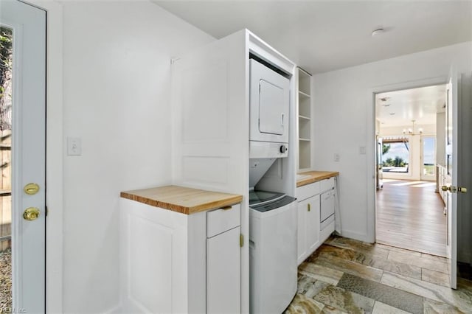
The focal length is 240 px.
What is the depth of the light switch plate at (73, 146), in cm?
141.8
